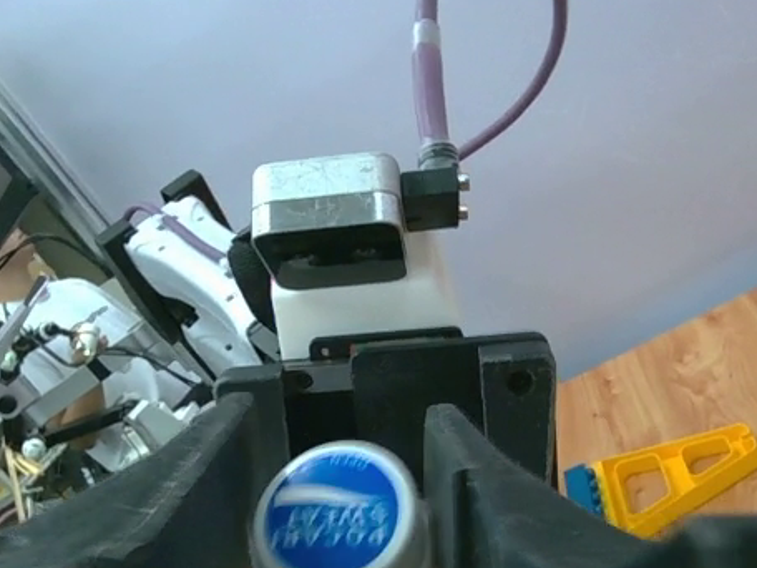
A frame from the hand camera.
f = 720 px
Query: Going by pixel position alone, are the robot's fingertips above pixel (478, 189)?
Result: nope
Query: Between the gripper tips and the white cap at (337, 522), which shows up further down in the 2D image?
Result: the white cap at (337, 522)
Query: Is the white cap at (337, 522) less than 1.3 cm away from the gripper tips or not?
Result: nope
